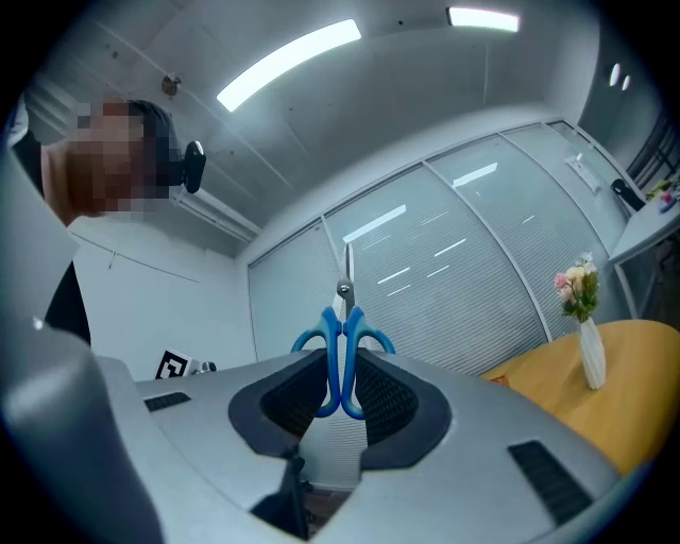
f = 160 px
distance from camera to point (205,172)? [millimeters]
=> 1612 millimeters
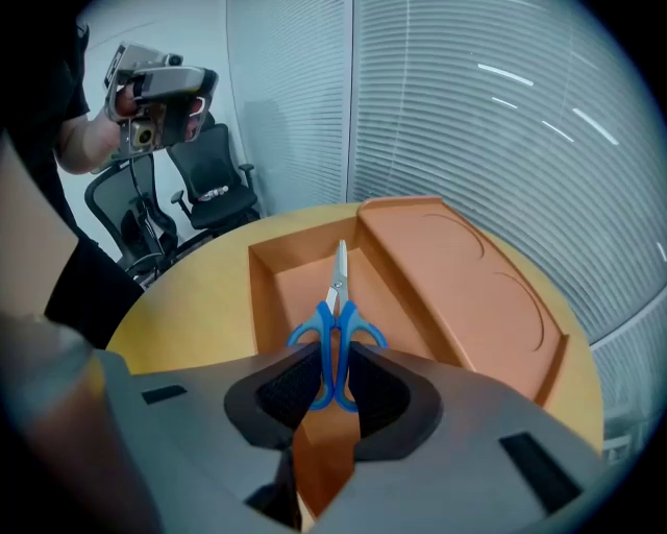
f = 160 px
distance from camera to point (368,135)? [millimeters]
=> 436 millimeters
